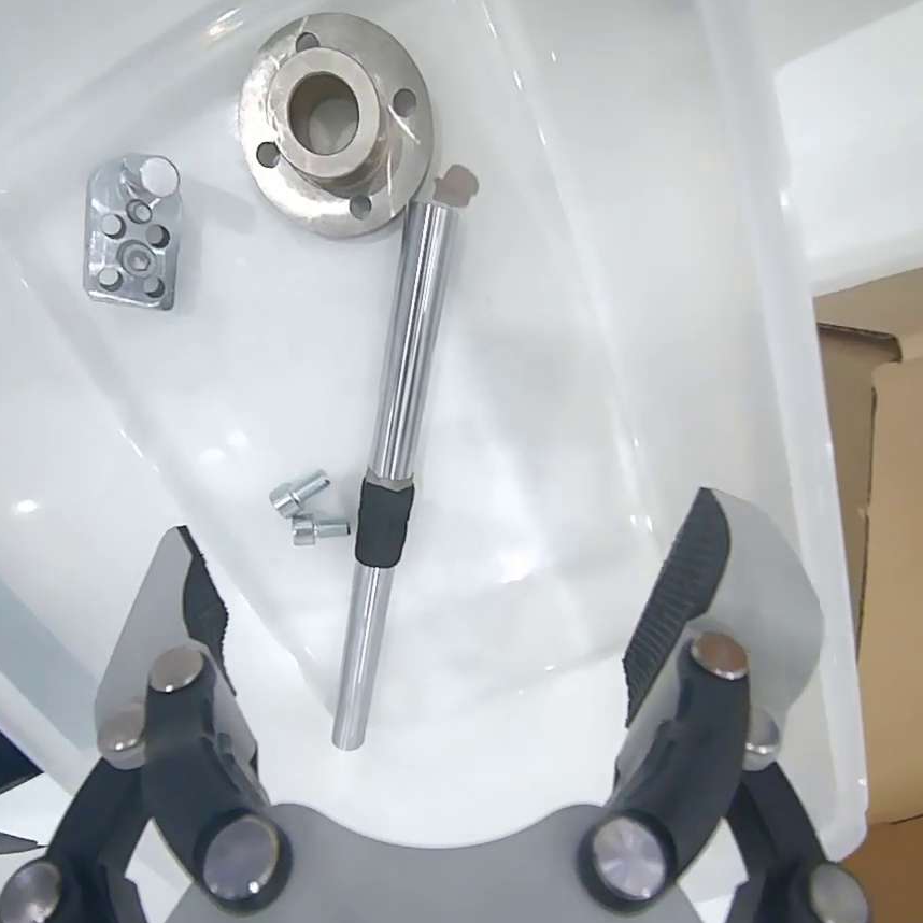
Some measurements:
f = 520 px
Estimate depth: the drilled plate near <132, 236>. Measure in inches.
Depth: 6.3 inches.

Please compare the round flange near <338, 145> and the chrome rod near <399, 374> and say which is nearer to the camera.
I'd say the round flange.

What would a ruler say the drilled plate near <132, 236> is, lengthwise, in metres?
I make the drilled plate near <132, 236> about 0.046 metres.

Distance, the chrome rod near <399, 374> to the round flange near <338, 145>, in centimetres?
My estimate is 7.2 centimetres.

